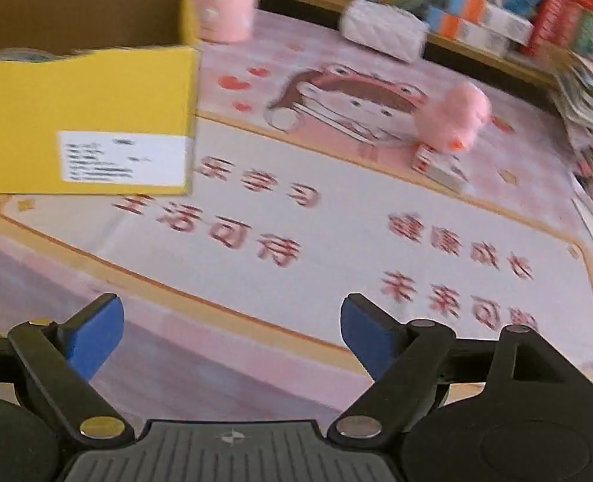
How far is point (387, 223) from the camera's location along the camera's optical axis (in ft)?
1.102

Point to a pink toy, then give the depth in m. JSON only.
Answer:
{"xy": [456, 116], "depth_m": 0.373}

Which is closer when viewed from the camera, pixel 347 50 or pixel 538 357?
pixel 538 357

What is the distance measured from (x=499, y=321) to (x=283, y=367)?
6.46 inches

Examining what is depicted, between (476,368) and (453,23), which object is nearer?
(476,368)

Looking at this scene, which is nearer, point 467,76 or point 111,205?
point 111,205

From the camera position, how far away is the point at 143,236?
27.5 cm

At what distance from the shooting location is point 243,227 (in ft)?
0.984

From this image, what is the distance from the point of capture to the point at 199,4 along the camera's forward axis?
1.583 feet

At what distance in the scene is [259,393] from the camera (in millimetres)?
232

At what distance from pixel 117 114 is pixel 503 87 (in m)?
0.630

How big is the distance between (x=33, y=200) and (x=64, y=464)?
0.918 feet

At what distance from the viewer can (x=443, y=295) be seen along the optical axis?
297 millimetres

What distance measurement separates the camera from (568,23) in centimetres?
61.9

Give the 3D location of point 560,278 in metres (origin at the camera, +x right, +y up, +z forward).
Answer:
(0.237, -0.038, 0.337)

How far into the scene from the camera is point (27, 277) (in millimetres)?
241

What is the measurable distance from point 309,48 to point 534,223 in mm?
369

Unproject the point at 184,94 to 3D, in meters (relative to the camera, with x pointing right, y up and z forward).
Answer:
(-0.066, 0.088, 0.247)
